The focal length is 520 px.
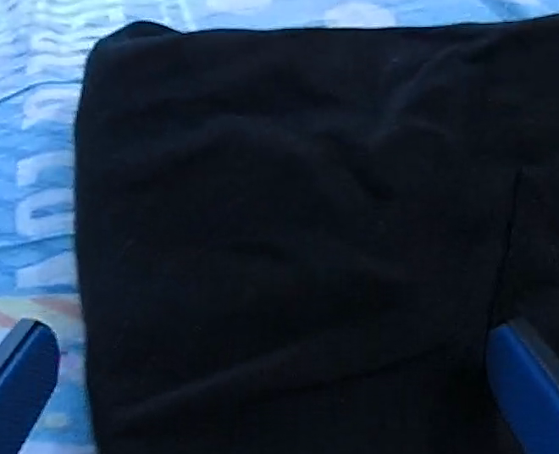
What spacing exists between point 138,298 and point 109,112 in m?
0.059

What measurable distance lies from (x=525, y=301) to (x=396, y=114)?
0.063m

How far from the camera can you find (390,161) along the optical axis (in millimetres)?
136

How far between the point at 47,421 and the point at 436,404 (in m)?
0.100

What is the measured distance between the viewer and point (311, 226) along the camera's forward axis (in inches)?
5.13

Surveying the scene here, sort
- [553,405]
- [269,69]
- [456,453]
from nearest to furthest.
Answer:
[553,405]
[456,453]
[269,69]

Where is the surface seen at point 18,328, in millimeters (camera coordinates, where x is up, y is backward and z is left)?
(-23, -103, 57)

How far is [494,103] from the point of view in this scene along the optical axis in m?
0.143

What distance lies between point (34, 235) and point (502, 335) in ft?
0.461

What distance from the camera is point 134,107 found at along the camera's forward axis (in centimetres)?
14.7

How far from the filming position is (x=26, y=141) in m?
0.183

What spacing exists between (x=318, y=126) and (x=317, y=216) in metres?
0.027

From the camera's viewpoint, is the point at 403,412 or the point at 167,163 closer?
the point at 403,412

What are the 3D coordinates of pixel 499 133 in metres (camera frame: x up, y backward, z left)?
(0.026, -0.141, -0.064)

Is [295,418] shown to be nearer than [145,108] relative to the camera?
Yes

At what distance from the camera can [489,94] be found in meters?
0.144

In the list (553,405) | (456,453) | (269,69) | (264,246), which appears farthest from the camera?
(269,69)

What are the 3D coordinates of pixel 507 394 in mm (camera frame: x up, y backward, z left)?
(-37, -101, -49)

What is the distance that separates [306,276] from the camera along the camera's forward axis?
12.5cm

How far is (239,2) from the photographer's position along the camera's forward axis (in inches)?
9.34

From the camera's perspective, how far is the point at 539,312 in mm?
124

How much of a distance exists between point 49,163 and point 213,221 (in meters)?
0.082

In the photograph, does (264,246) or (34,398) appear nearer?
(34,398)
